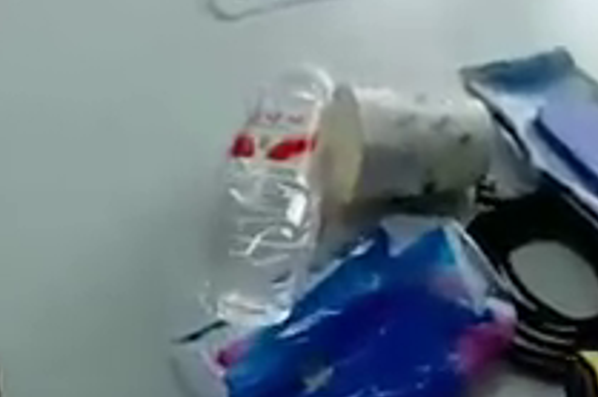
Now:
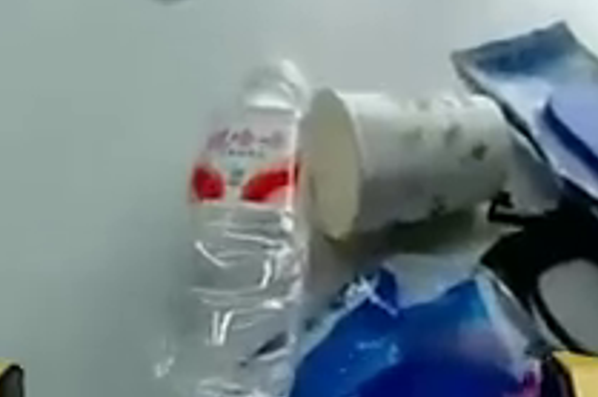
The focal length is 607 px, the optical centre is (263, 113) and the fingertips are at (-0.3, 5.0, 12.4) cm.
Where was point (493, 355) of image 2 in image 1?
[457, 292]
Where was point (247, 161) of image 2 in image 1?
[275, 132]
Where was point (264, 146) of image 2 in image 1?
[290, 123]
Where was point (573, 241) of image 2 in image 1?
[547, 224]
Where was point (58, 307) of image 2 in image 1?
[112, 244]
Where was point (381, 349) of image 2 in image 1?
[367, 279]
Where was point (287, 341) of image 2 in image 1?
[295, 275]
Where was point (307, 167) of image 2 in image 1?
[322, 143]
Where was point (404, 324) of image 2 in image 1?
[389, 263]
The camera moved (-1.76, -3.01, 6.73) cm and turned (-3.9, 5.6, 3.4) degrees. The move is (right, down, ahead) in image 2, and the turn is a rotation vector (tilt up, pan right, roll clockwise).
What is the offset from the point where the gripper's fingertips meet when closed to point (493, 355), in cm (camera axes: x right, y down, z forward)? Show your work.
Match in image 1: (457, 292)
Lens distortion: too large to triangulate
Depth ≈ 19.3 cm
Right of the camera ≈ 8.2 cm
Down from the camera ≈ 8.7 cm
From the fingertips = (right, down, depth) - fingertips = (8.2, 8.7, 19.3) - (-0.3, 5.0, 12.4) = (8.5, 3.7, 6.9) cm
Between the fingers? no
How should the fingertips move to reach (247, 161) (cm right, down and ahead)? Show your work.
Match in image 1: (275, 132)
Lens distortion: small
Corrected for the turn = (275, 132) rotated by (3.9, -5.6, -3.4) degrees = (215, 92)
Parallax in y = 92 - 161 = -69 px
Pixels from centre = 92 - 113 = -21 px
Depth = (focal length × move down - pixels from centre × move ahead) / parallax = (607 × (-3.01) - (-21) × 6.73) / (-69) = (-1827.07 - (-141.33)) / (-69) = -1685.74 / (-69) = 24.4 cm
Right of the camera = (x - centre x) × depth / focal length = (247 - 263) × 24.4 / 607 = -0.6 cm
Down from the camera = (y - centre y) × depth / focal length = (161 - 113) × 24.4 / 607 = 1.9 cm
From the fingertips = (right, down, depth) - fingertips = (-0.6, 1.9, 24.4) - (-0.3, 5.0, 12.4) = (-0.3, -3.1, 12.0) cm
Between the fingers? no
